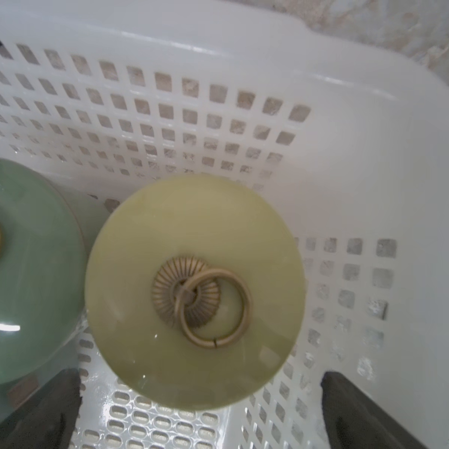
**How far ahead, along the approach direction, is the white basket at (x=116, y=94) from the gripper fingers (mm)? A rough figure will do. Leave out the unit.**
59

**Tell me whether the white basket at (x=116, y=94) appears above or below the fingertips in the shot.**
above

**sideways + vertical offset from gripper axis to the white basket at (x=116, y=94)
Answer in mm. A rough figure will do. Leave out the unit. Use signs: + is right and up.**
-37, 90

